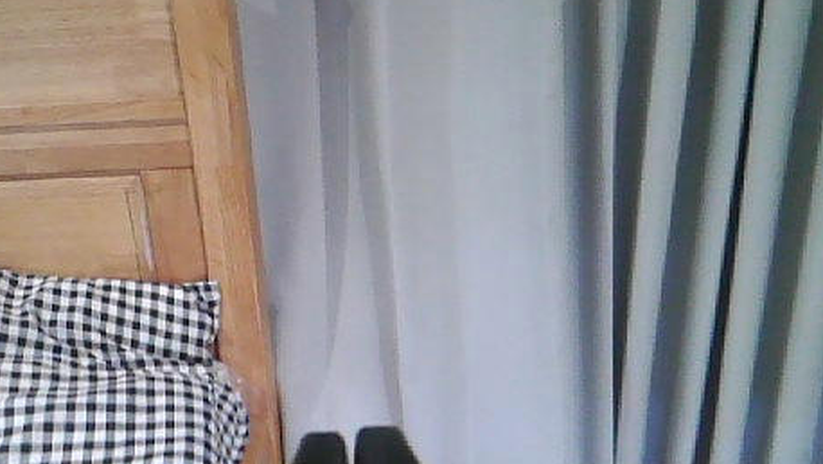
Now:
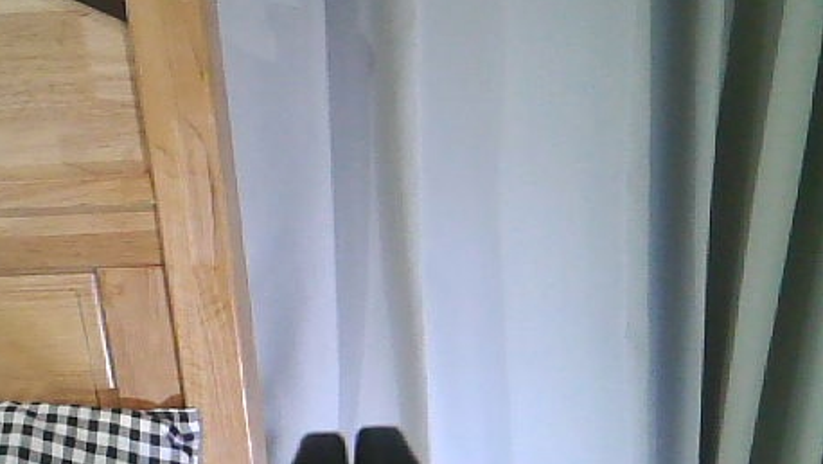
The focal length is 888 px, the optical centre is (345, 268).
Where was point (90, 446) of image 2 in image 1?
[137, 308]
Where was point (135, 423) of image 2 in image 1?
[170, 292]
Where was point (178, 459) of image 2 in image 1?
[204, 320]
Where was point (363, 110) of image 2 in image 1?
[344, 52]
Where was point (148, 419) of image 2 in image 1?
[180, 290]
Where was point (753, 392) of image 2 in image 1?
[654, 281]
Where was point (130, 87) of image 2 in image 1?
[168, 29]
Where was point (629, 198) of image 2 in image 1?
[548, 119]
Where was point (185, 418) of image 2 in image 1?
[209, 288]
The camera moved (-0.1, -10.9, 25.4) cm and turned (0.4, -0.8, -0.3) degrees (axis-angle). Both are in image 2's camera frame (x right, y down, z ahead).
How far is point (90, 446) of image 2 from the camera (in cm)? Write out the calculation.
Match in image 1: (137, 308)
Lens distortion: small
Corrected for the turn = (137, 308) rotated by (-0.4, 0.8, 0.3) degrees = (150, 313)
Parallax in y = 313 - 446 = -133 px
Pixels from centre = 313 - 268 = 45 px
Depth = (focal length * move down - pixels from centre * move ahead) / parallax = (888 * (-10.9) - 45 * 25.4) / (-133) = (-9679.2 - 1143) / (-133) = -10822.2 / (-133) = 81.4 cm
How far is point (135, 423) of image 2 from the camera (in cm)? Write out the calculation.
Match in image 1: (170, 292)
Lens distortion: small
Corrected for the turn = (170, 292) rotated by (-0.4, 0.8, 0.3) degrees = (183, 297)
Parallax in y = 297 - 423 = -126 px
Pixels from centre = 297 - 268 = 29 px
Depth = (focal length * move down - pixels from centre * move ahead) / parallax = (888 * (-10.9) - 29 * 25.4) / (-126) = (-9679.2 - 736.6) / (-126) = -10415.8 / (-126) = 82.7 cm
